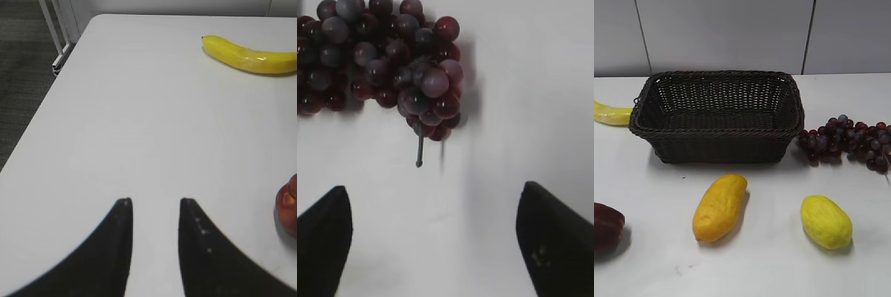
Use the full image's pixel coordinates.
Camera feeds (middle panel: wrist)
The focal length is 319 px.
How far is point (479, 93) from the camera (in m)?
0.272
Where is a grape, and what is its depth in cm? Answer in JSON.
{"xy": [363, 62], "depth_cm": 22.9}
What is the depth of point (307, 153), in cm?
28.4
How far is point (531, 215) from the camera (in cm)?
10.6
